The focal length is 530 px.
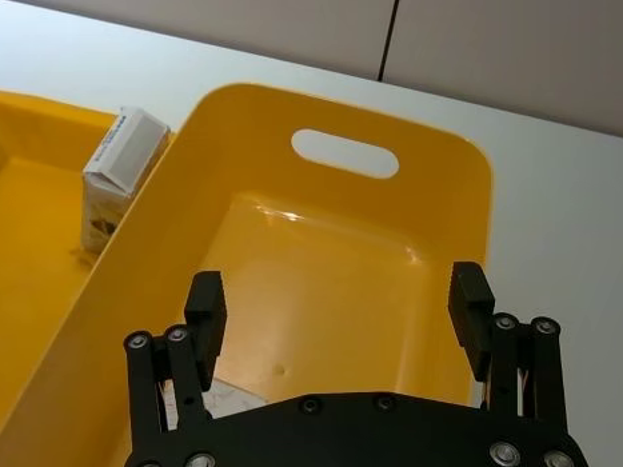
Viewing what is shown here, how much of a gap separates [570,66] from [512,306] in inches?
8.83

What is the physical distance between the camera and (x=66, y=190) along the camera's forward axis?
43.3 cm

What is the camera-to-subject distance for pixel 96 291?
0.28m

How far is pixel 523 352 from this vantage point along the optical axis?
0.15 m

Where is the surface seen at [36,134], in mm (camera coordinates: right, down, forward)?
(-215, -78, 410)

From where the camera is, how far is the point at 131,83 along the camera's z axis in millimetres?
508

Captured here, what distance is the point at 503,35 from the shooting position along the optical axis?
1.490 ft

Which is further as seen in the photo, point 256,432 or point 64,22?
point 64,22

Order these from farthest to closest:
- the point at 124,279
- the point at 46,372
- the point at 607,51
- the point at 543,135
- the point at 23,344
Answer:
the point at 543,135 → the point at 607,51 → the point at 23,344 → the point at 124,279 → the point at 46,372

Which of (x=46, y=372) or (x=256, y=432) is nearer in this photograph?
(x=256, y=432)

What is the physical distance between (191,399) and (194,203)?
0.810 ft

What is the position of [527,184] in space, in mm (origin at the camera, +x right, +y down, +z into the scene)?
(197, -44, 474)

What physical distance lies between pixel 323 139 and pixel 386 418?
39.5 centimetres

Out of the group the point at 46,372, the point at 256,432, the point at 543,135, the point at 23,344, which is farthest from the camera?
the point at 543,135

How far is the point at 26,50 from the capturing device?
0.52 meters

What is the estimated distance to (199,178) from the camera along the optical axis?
37.2cm

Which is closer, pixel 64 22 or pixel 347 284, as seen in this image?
pixel 347 284

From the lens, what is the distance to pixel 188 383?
144 millimetres

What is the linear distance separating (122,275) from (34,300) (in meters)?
0.12

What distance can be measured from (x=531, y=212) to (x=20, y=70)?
498 mm

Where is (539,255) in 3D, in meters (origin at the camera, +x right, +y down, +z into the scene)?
(0.191, 0.018, 0.436)

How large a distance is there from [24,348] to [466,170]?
0.33 m

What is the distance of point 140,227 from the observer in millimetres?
313
